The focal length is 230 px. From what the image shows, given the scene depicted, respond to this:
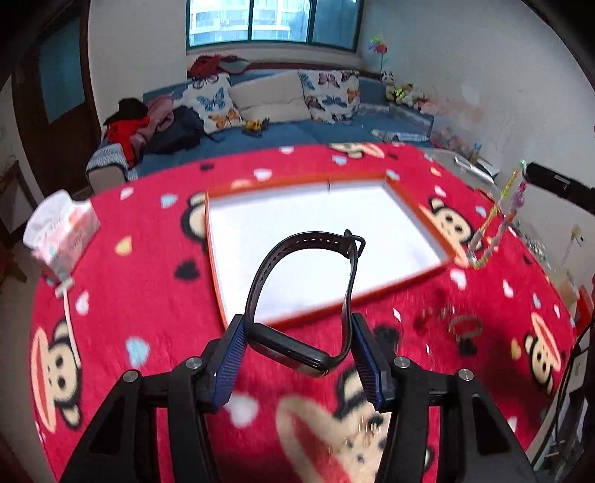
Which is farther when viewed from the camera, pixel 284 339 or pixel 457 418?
pixel 284 339

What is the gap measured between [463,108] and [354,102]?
3.375ft

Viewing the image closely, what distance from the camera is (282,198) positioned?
32.6 centimetres

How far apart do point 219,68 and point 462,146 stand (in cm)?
200.3

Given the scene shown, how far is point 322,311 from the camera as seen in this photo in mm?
205

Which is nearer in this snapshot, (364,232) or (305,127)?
(364,232)

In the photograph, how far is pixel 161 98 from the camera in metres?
1.01

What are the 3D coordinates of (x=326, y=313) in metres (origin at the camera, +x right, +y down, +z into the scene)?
(0.028, 0.054, 0.218)

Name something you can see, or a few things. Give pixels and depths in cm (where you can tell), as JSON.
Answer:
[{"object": "tissue box", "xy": [61, 230]}, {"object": "bracelet", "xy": [464, 327]}, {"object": "orange tray", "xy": [416, 211], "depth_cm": 31.9}, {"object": "black wristband", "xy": [305, 297], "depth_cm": 23.4}]

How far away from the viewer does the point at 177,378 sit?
0.06m

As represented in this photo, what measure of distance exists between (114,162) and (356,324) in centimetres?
124.6

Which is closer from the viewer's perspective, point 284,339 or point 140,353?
point 284,339

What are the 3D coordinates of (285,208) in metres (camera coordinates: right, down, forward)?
(-0.018, -0.069, 0.313)

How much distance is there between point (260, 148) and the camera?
114.1 centimetres

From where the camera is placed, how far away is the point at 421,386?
0.194 feet

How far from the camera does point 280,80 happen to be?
4.417 ft

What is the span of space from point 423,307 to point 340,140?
134.6 centimetres

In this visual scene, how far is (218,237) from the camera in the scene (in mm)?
269
